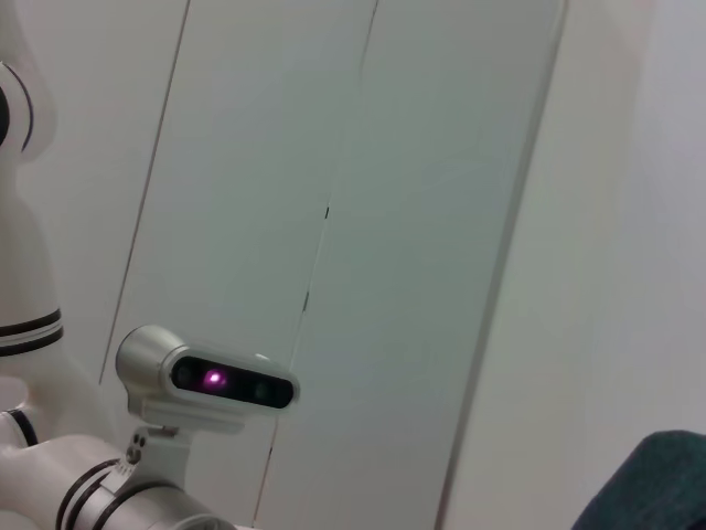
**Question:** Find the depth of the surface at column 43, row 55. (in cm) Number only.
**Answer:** 135

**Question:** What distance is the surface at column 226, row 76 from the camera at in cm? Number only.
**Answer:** 137

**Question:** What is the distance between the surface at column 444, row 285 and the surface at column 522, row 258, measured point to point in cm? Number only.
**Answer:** 18

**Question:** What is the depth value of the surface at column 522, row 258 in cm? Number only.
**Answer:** 128

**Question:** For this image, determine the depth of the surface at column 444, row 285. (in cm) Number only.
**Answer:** 139

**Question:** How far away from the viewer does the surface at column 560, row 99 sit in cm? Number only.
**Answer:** 126

